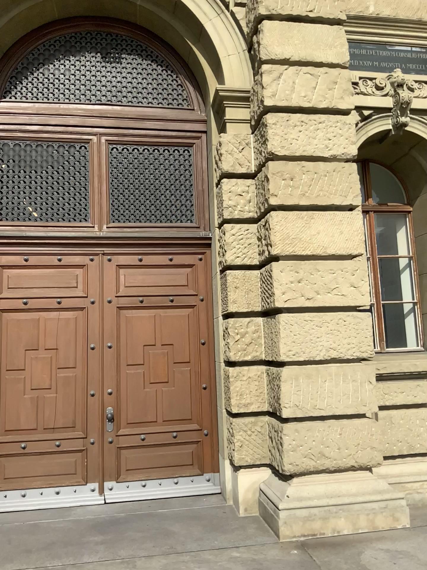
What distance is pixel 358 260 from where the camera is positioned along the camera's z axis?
4.60 m

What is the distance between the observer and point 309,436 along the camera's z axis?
171 inches

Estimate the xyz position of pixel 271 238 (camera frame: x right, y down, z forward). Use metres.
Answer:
(0.59, -0.41, 4.73)

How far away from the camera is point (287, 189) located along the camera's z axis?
192 inches

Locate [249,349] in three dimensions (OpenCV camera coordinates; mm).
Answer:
(382, 739, 4941)

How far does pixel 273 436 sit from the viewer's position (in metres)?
4.74

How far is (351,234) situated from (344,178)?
0.57 m

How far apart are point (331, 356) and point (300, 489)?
1223 millimetres

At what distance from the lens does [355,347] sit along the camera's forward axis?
452 centimetres

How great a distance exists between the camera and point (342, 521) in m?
4.16

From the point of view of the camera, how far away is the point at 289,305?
454 cm

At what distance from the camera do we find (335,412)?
439 centimetres

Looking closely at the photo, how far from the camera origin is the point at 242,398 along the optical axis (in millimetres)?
4957

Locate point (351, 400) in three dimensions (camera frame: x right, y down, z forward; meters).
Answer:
(1.31, 1.15, 4.45)

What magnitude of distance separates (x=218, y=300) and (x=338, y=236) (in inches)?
54.3
